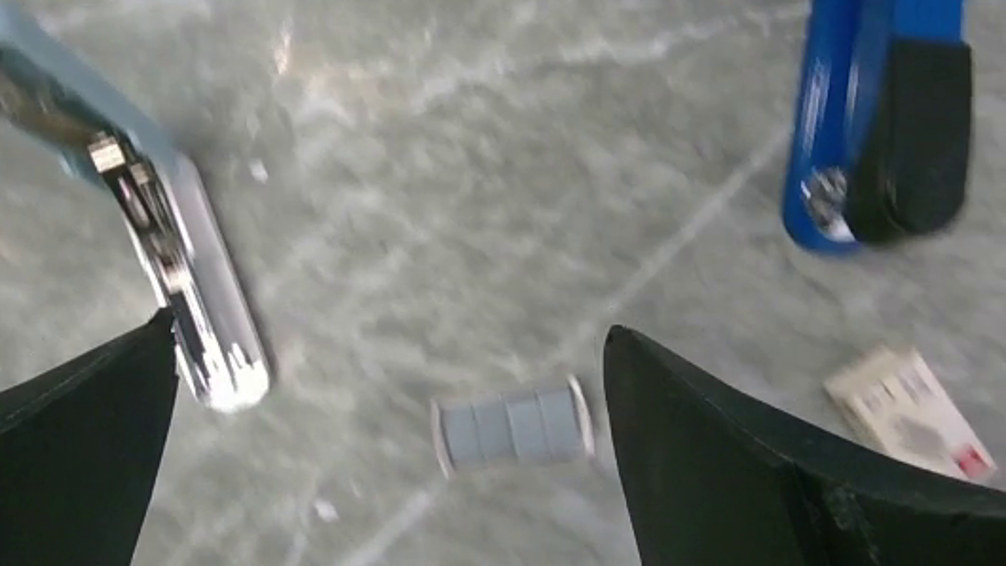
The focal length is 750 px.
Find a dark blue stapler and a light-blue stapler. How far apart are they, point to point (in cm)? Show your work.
Dark blue stapler: pixel (883, 40), depth ≈ 24.1 cm
Light-blue stapler: pixel (105, 175), depth ≈ 26.4 cm
Gap in the image plane ≈ 26.5 cm
Depth gap = 26.4 − 24.1 = 2.3 cm
Total distance = √(gap in the image plane² + depth gap²) = √(26.5² + 2.3²) = 26.6 cm
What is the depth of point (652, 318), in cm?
29.6
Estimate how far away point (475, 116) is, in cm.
29.7
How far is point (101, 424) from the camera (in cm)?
11.4
